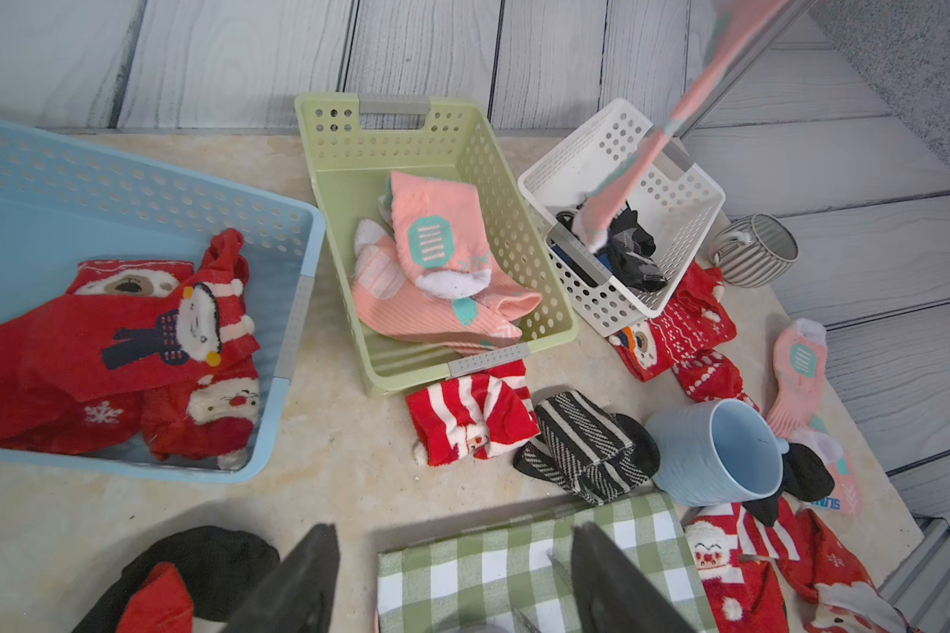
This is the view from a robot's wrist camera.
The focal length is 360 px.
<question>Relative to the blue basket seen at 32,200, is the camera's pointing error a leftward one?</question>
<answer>no</answer>
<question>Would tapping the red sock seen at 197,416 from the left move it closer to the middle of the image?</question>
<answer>yes</answer>
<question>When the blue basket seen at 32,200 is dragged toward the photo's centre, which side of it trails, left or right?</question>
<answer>left</answer>
